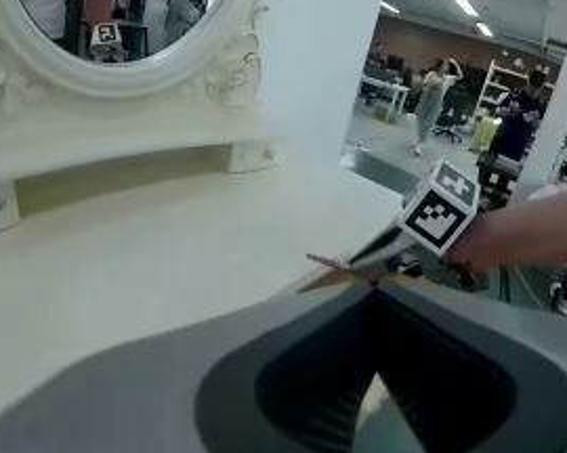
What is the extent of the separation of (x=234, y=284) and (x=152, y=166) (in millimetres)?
338

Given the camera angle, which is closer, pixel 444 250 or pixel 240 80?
pixel 444 250

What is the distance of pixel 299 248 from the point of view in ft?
1.81

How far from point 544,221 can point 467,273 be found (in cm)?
11.4

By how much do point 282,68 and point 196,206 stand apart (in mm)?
454

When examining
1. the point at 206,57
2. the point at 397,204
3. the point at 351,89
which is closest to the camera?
the point at 206,57

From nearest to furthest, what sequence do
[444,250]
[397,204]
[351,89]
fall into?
1. [444,250]
2. [397,204]
3. [351,89]

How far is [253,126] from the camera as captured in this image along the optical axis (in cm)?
71.4

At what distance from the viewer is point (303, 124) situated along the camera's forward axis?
990 millimetres

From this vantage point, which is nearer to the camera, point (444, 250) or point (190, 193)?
point (444, 250)

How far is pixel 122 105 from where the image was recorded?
544mm

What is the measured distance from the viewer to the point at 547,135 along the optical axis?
2220mm

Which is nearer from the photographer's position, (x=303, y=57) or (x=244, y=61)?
(x=244, y=61)

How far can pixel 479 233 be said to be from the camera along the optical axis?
1.027ft

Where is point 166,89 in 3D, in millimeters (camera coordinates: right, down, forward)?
(-239, -255, 584)

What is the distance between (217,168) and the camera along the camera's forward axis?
0.70 meters

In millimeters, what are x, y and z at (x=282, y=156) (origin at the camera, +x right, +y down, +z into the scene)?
(-6, -185, 839)

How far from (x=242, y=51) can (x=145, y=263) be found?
0.48 metres

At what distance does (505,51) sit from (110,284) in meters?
5.52

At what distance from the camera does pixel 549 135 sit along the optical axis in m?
2.21

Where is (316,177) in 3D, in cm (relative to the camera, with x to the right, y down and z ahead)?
(8.0, -12.2, 79.2)

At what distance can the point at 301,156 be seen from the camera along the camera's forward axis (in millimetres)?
875

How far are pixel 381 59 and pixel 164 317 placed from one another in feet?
17.59
